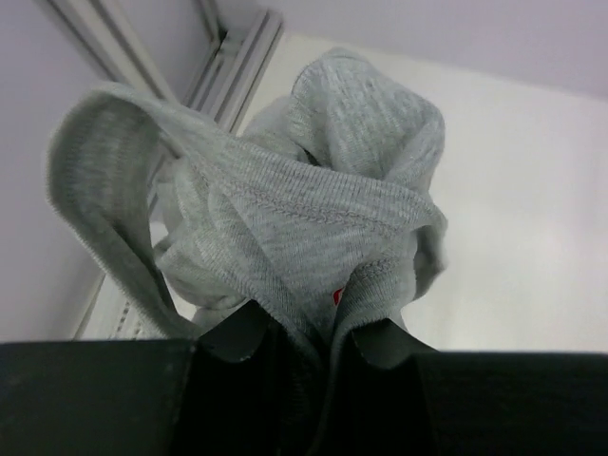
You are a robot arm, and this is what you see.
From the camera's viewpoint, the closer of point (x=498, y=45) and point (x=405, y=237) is point (x=405, y=237).
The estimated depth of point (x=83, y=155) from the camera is 110 millimeters.
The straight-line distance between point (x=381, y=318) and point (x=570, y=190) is 576 millimeters.
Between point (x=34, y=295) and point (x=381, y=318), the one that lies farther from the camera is point (x=34, y=295).
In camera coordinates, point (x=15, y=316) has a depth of 432 millimeters.
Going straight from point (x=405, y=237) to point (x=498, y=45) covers 589 millimeters.
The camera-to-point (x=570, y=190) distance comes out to 532 millimeters.
